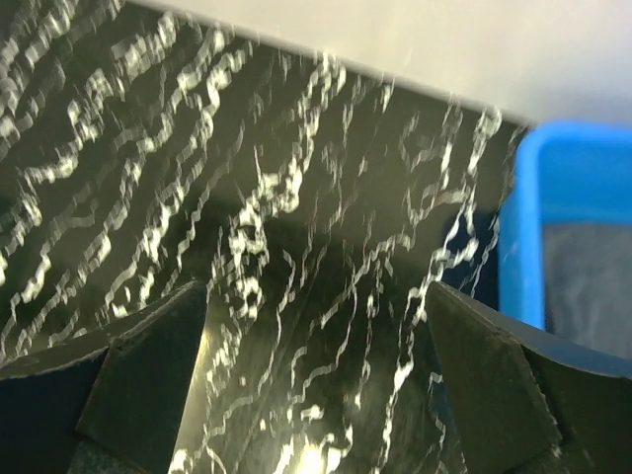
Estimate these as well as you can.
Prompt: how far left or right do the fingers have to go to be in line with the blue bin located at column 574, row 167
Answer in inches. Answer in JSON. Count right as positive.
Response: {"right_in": 9.9}

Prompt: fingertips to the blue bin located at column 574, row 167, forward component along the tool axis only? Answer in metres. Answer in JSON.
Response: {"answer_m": 0.213}

